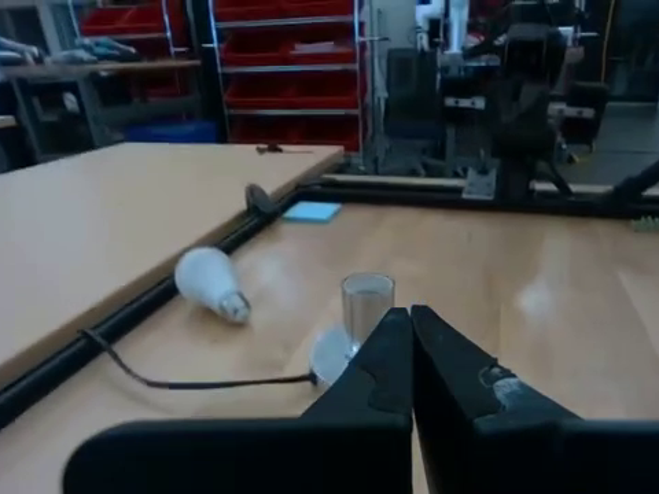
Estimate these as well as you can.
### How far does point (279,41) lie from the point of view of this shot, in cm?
328.5 cm.

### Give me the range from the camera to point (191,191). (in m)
Estimated at 0.838 m.

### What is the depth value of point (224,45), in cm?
It's 337.9 cm away.

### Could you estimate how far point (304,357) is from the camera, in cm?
It's 38.0 cm away.

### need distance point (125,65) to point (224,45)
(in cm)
Just about 69.6 cm.

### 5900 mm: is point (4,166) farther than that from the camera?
no

